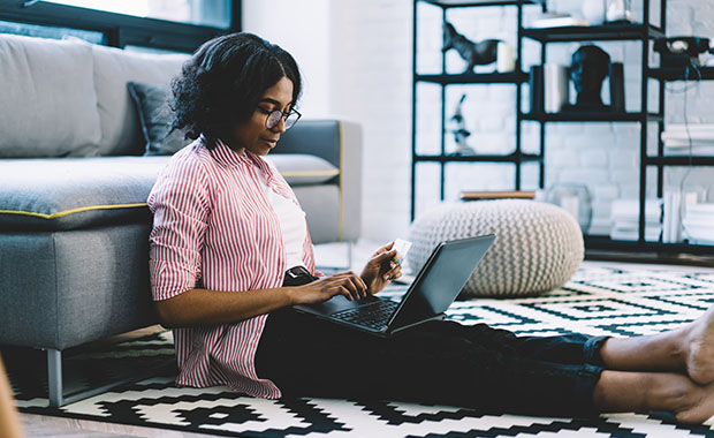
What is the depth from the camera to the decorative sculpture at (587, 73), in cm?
407.0
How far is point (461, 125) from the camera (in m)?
4.332
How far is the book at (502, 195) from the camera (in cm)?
344.3
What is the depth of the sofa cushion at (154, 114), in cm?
308.0
